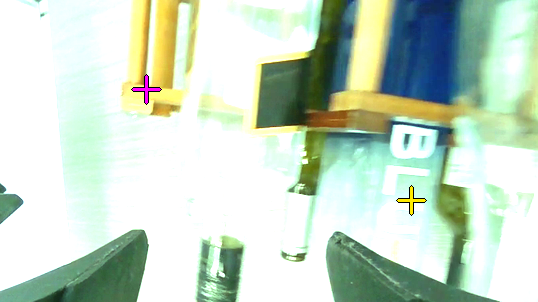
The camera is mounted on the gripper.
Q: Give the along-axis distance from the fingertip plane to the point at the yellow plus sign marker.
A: approx. 2.3 inches
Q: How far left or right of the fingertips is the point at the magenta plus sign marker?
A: left: 2.3 inches
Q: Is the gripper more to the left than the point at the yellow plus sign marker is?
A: yep
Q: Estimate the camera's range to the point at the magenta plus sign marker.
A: approx. 8.9 inches
